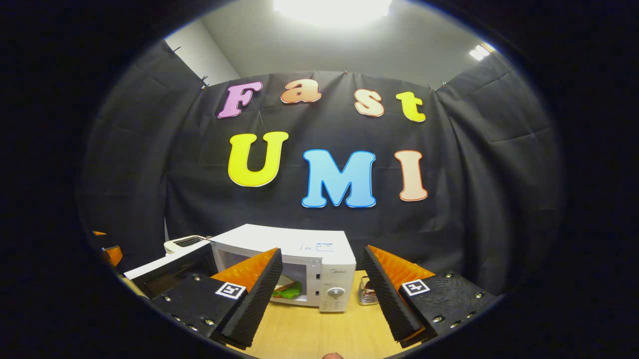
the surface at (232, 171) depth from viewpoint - 732 mm
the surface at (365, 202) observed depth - 726 mm
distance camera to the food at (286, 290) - 365 mm
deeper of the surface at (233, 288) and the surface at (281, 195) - The surface at (281, 195)
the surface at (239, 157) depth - 743 mm
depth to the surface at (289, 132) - 771 mm
